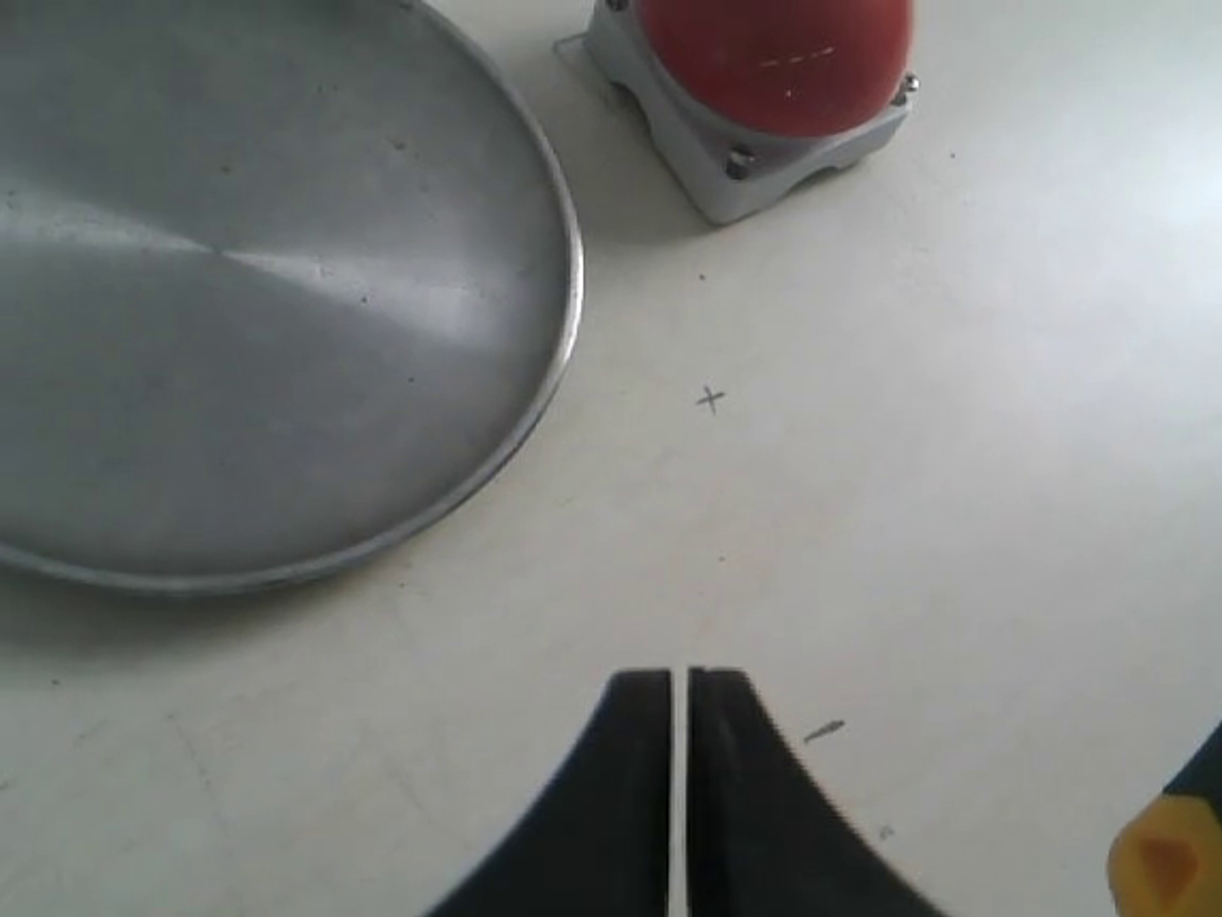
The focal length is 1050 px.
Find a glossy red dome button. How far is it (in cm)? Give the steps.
Pixel: (802, 69)
Opposite edges: (667, 68), (904, 68)
Apparent size = 904 − 667 = 237 px
True size ≈ 7.4 cm
Depth = focal length × true size / apparent size = 1050 × 7.4 / 237 = 32.8 cm
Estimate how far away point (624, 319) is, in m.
0.33
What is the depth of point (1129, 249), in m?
0.40
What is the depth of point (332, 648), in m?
0.27
